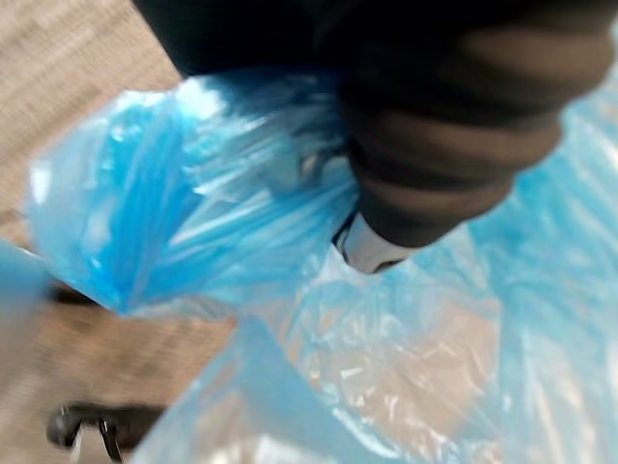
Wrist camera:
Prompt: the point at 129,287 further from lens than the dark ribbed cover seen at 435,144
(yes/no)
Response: Yes

